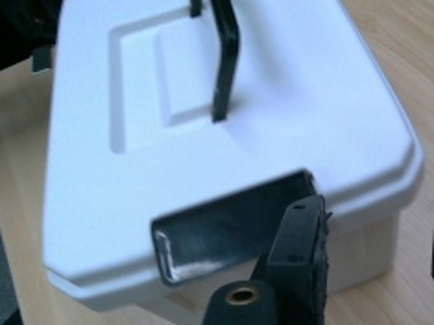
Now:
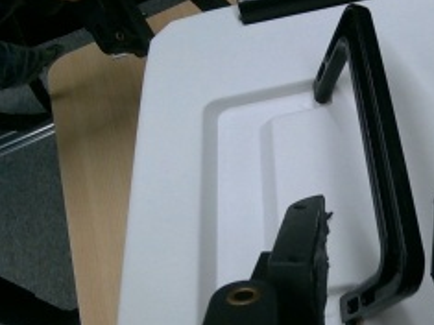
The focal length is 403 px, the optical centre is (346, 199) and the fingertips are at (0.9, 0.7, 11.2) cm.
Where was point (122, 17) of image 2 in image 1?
[39, 7]
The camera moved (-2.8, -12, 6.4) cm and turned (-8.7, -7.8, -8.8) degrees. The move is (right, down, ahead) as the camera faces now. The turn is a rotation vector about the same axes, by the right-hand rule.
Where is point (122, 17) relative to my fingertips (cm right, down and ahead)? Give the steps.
Same point in image 1: (39, 7)
Lens distortion: small
With the camera's turn undone = (39, 7) rotated by (8.7, 7.8, 8.8) degrees = (131, -96)
Disparity in y = -96 - 17 = -113 px
Pixels from centre = -96 - 199 = -295 px
Depth = (focal length × move down - pixels from centre × move ahead) / disparity = (403 × (-12) - (-295) × 6.4) / (-113) = (-4836 - (-1888)) / (-113) = -2948 / (-113) = 26.1 cm
Right of the camera ≈ -14.7 cm
Down from the camera ≈ -11.9 cm
Offset = (right, down, depth) - fingertips = (-14.7, -11.9, 26.1) - (0.9, 0.7, 11.2) = (-15.6, -12.6, 14.9) cm
Between the fingers? no
